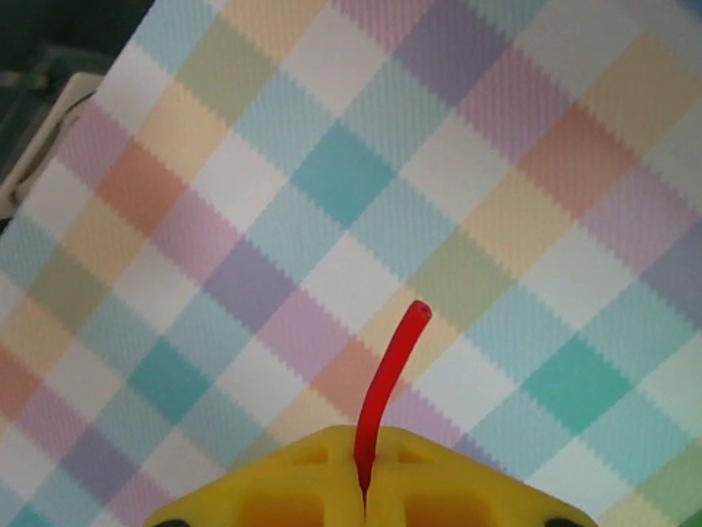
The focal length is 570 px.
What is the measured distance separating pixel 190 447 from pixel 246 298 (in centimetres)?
22.3

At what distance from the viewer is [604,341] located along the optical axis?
61.4cm

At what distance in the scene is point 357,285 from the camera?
2.140 ft

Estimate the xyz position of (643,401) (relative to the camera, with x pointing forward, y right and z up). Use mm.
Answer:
(620, 322, -151)

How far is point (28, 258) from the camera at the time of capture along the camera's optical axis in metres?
0.727

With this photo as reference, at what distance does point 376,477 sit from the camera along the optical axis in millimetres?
76

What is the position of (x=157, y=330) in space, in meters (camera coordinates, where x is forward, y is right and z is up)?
(0.715, -0.243, -0.084)

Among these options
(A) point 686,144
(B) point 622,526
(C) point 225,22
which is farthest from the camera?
(B) point 622,526

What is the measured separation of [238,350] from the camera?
2.296 feet

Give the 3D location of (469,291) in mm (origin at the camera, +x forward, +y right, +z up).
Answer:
(630, 132, -31)

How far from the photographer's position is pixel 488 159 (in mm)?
594

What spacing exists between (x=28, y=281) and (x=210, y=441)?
0.315 m

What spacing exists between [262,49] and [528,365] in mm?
458

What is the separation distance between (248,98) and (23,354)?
0.466 metres

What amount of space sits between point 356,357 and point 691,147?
421 millimetres

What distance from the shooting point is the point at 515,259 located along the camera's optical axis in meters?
0.612

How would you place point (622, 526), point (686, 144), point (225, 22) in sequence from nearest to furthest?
1. point (686, 144)
2. point (225, 22)
3. point (622, 526)

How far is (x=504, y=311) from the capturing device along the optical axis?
2.058 ft

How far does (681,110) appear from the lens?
549 millimetres

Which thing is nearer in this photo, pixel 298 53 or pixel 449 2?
pixel 449 2

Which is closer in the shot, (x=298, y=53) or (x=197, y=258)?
(x=298, y=53)

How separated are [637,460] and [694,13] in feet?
1.552

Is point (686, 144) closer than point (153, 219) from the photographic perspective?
Yes
